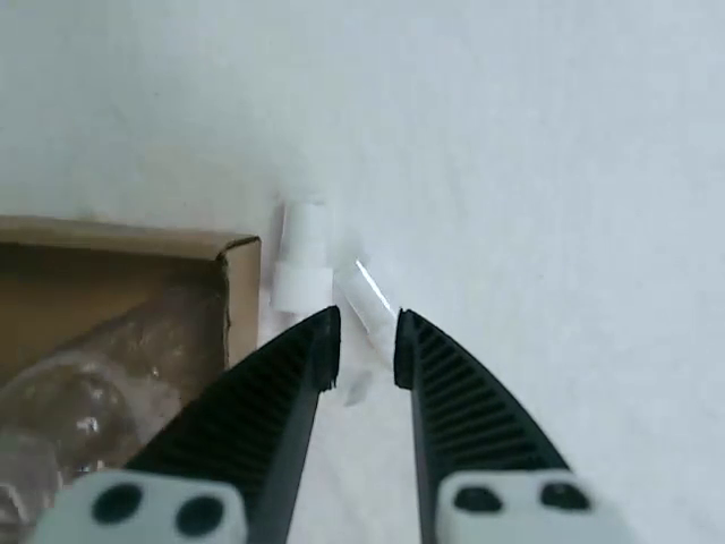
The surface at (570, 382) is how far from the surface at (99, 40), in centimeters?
roughly 24.0cm
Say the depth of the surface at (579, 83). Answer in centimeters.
Approximately 20.8cm.
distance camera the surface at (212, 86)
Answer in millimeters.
I'd say 208mm.
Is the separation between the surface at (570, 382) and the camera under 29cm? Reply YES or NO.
YES.
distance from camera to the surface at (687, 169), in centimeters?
Somewhere near 21.1cm.
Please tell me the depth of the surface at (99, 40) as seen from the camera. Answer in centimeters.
The surface at (99, 40) sits about 20.7cm away.
